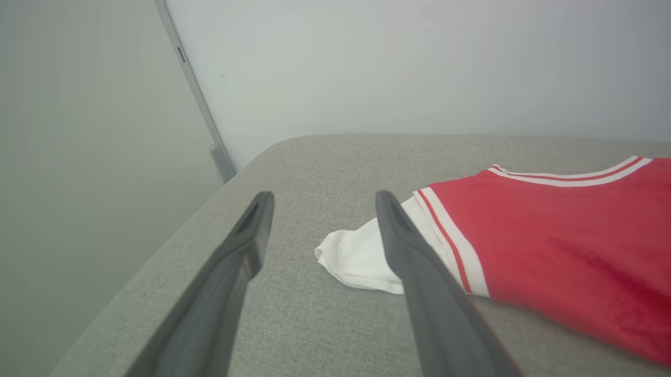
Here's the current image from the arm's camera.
Query: Of the pale wall @ (419, 63) and the point at (425, 296), which lies nearer to the camera? Reply in plain English.
Result: Looks like the point at (425, 296).
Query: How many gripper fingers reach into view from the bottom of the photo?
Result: two
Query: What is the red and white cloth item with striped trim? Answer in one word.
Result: shirt
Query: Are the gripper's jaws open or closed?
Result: open
Query: The point at (149, 158) is how far from the camera? Reply in plain English.
Result: Roughly 24 in from the viewpoint.
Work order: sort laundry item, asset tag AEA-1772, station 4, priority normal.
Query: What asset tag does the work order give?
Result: AEA-1772
